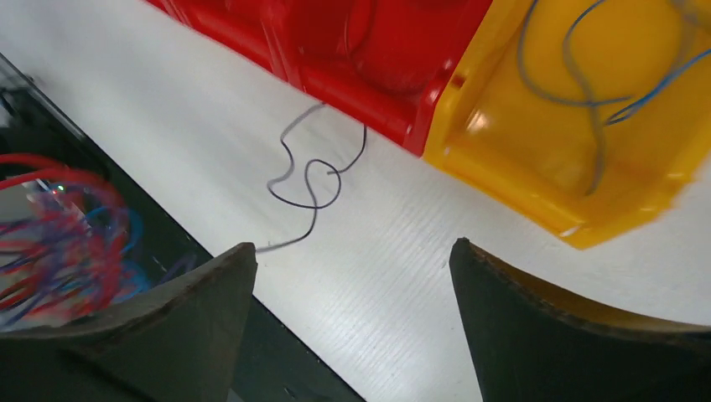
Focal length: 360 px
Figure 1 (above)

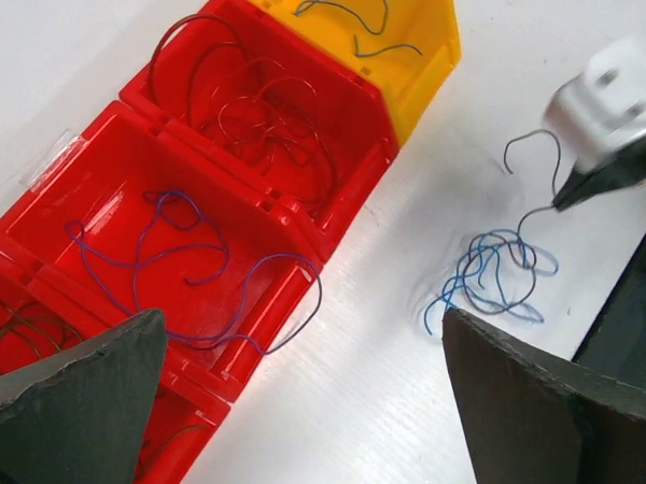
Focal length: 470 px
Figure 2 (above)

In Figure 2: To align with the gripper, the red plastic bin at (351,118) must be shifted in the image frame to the left.
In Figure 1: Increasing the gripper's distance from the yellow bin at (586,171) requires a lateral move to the left.
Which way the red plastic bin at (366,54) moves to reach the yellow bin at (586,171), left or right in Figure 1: right.
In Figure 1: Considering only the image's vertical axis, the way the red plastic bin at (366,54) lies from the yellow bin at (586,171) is up.
